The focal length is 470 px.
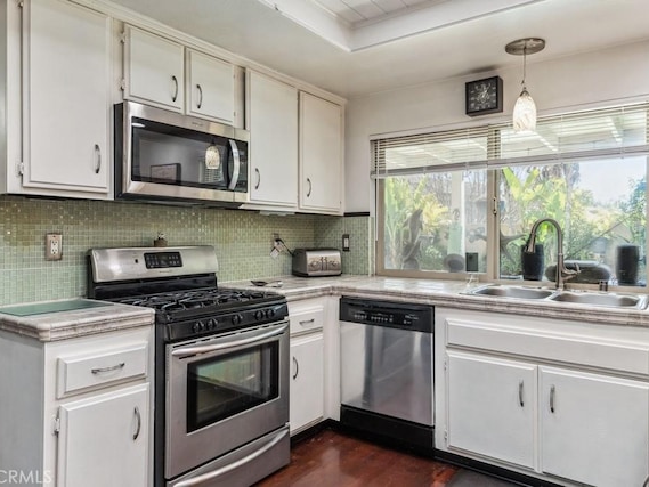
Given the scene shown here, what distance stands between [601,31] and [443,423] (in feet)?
7.20

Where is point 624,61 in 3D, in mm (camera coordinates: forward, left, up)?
(2523, -1625, 989)

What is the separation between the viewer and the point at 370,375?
2764mm

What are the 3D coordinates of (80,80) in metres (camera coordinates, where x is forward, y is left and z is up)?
(1.97, 1.03, 0.69)

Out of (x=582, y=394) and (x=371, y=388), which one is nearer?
(x=582, y=394)

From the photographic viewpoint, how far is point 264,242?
3263 mm

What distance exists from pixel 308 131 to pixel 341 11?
905 millimetres

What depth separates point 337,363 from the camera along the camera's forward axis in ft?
9.50

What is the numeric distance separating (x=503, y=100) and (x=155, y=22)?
203 cm

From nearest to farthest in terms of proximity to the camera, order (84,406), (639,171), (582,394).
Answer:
(84,406) → (582,394) → (639,171)

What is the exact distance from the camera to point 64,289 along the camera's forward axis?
218 centimetres

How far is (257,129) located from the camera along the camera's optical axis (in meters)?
2.80

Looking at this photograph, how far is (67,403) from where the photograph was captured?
1.66m

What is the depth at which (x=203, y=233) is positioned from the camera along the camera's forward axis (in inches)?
112

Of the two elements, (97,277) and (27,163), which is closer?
(27,163)

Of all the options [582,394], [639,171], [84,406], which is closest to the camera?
[84,406]

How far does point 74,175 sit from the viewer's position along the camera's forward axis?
1.95 meters

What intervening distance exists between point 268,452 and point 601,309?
1.71 m

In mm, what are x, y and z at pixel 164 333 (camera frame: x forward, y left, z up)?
(1920, 659, -372)

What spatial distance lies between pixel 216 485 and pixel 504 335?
1.52 meters

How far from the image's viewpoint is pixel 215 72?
253 cm

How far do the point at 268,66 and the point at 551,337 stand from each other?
217cm

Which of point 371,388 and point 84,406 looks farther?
point 371,388
